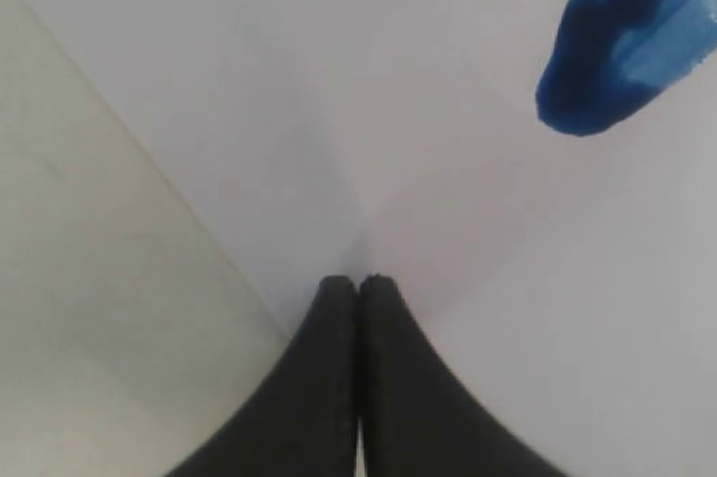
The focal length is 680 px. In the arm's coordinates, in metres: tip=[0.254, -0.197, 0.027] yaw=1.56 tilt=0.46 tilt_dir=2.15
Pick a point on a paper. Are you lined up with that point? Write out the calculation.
Paper: at (324, 13)
Spot straight below the gripper: (336, 309)
Offset right in the image ≈ -0.003 m
Offset up in the image ≈ 0.055 m
Image right, in the arm's axes = (cos(yaw), sin(yaw)) = (cos(1.56), sin(1.56)) = (0.011, 1.000)
Image up, in the arm's axes = (-sin(yaw), cos(yaw)) = (-1.000, 0.011)
Move = offset right · image right + offset up · image up = -0.003 · (0.011, 1.000) + 0.055 · (-1.000, 0.011) = (-0.055, -0.002) m
Goal = tip + move = (0.254, -0.197) + (-0.055, -0.002) = (0.199, -0.199) m
Length of the move = √((-0.055)² + (-0.002)²) = 0.055 m
Lined up (within 0.02 m)? 0.055 ≥ 0.02, so no
